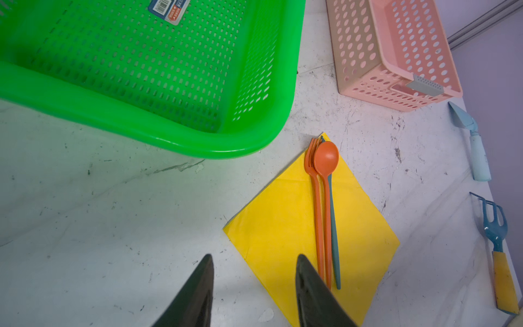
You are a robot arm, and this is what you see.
Locate the slim orange plastic fork @ (315, 142) first; is the green basket @ (189, 87) on its left or right side in the image? Answer: left
Quick check: is the orange plastic spoon @ (327, 154) within 30 cm of the fingertips on the gripper, as the crow flies? Reply YES or NO. Answer: YES
What displacement of the slim orange plastic fork @ (315, 142), in camera-frame left/right, up/down and forward/back, would make it coincide with the bright yellow thin paper napkin @ (269, 232)? Answer: left 7 cm; down 10 cm; back 5 cm
